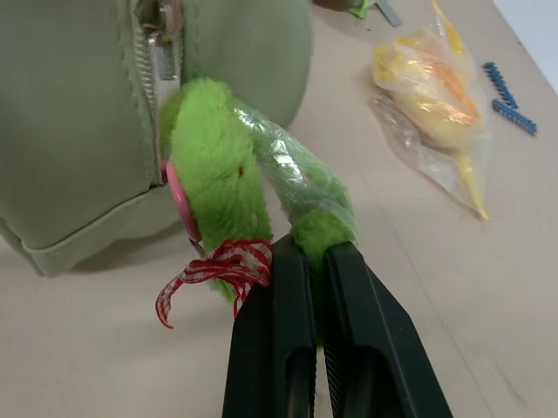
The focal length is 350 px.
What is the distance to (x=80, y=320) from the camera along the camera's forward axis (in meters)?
0.159

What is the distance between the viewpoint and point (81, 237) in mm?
122

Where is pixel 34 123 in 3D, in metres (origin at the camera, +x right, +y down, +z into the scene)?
(-0.061, -0.022, 0.086)

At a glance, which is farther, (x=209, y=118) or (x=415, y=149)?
(x=415, y=149)

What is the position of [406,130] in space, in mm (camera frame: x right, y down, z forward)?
(114, -69, 296)

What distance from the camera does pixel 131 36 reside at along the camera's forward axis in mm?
86

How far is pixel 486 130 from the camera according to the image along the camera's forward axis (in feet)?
0.955

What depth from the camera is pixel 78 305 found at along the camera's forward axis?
161 mm

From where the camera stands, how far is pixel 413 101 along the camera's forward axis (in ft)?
0.912

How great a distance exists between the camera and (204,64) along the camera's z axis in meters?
0.110

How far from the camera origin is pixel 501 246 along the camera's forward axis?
291 mm

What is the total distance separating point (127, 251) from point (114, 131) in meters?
0.095

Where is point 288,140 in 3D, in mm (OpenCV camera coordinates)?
(4, -21, 105)

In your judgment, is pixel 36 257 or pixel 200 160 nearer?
pixel 200 160

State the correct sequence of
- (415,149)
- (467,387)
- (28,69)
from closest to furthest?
(28,69), (467,387), (415,149)

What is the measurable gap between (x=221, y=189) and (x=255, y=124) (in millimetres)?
24

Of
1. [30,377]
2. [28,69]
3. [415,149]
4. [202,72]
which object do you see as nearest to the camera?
[28,69]

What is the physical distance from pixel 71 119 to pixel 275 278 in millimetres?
70

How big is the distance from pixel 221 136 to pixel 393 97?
0.807 feet

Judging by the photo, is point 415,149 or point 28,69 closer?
point 28,69

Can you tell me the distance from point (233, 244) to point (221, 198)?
1.4 centimetres

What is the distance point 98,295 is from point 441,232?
24.2 cm

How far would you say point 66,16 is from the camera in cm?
7.7
